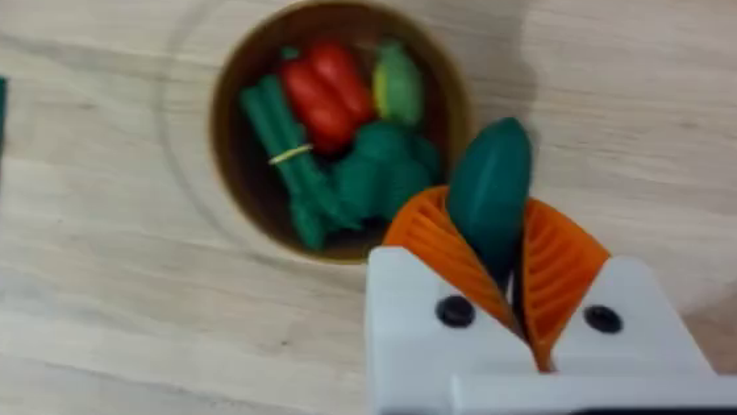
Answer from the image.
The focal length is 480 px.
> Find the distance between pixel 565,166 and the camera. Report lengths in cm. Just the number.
33.8
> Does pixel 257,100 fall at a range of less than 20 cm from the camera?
No.
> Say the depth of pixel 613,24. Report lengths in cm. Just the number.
31.9
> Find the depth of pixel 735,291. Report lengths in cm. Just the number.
35.0
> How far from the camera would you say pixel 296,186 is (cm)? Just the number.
26.6
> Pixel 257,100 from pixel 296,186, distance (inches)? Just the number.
2.0
